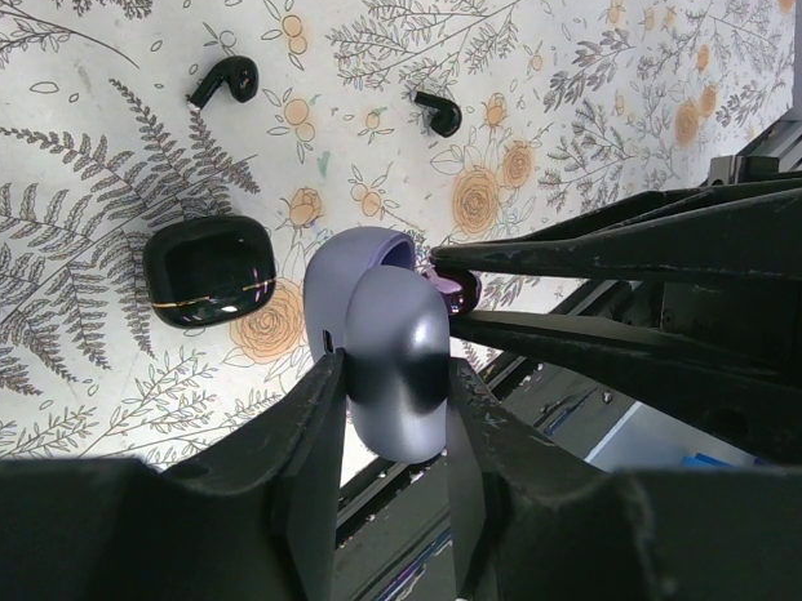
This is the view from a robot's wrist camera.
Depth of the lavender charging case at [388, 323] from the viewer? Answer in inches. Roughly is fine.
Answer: 5 inches.
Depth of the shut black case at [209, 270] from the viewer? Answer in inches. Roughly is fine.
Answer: 9 inches.
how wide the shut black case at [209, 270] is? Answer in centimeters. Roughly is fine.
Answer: 5 centimeters.
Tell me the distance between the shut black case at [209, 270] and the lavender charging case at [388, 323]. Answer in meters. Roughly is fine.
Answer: 0.12 meters.
